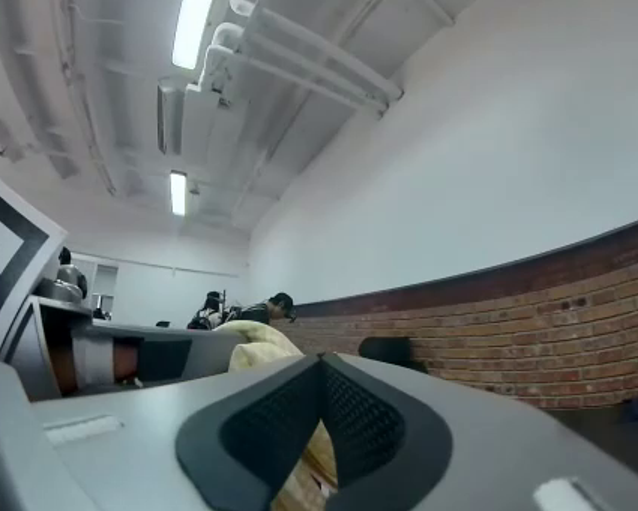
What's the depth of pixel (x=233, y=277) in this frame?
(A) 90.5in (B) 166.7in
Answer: (B) 166.7in
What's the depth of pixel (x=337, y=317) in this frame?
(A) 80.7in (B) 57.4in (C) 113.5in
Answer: (A) 80.7in
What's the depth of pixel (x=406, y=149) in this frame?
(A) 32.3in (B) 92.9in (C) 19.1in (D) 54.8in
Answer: (D) 54.8in
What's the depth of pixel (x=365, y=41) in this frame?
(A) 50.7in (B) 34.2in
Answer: (A) 50.7in
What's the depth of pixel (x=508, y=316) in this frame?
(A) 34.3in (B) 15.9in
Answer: (A) 34.3in
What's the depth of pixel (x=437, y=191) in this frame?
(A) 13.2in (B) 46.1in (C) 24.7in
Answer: (B) 46.1in
